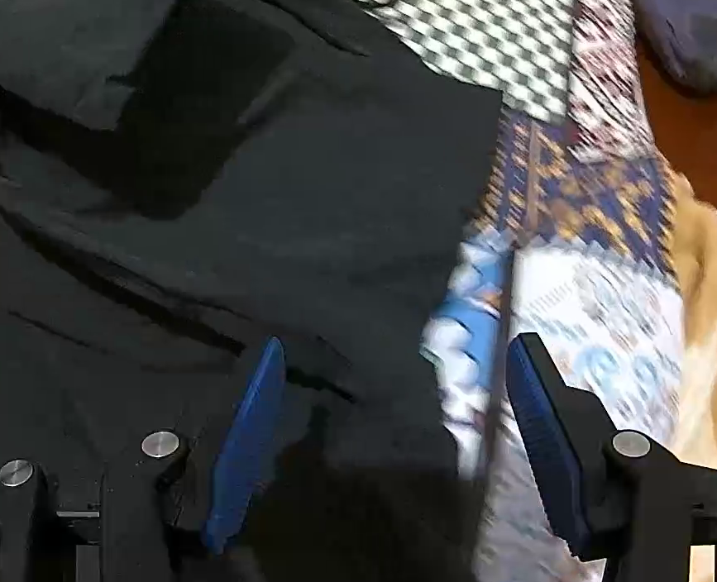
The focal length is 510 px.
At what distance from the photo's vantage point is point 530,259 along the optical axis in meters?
0.230

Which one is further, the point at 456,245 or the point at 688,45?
the point at 688,45

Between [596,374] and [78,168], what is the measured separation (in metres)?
0.264

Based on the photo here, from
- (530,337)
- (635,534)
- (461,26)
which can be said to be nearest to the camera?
(635,534)

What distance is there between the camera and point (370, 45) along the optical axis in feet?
0.970

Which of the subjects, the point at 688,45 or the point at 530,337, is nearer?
the point at 530,337

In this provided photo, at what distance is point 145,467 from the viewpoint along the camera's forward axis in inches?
2.95

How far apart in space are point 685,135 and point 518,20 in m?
0.911

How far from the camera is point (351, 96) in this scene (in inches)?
11.00

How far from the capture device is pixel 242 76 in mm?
265

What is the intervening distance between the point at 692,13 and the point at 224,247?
1.261 metres

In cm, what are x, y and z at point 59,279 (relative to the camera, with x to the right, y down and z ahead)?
(-14.1, -0.1, 21.2)

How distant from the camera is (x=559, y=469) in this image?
78 mm

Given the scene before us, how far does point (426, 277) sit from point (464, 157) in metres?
0.089

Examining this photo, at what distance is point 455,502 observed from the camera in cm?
15.8

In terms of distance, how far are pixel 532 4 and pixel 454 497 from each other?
40.6 cm

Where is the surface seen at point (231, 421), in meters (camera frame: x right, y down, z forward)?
(-0.023, 0.024, 0.089)

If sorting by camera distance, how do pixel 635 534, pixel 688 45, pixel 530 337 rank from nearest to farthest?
pixel 635 534, pixel 530 337, pixel 688 45

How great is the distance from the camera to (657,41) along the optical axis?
3.248 ft

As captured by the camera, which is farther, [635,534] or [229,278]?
[229,278]

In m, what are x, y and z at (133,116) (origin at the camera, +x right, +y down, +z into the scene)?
(-0.122, -0.089, 0.243)

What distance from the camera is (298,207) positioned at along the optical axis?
0.243 meters

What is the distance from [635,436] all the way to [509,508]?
0.097 meters
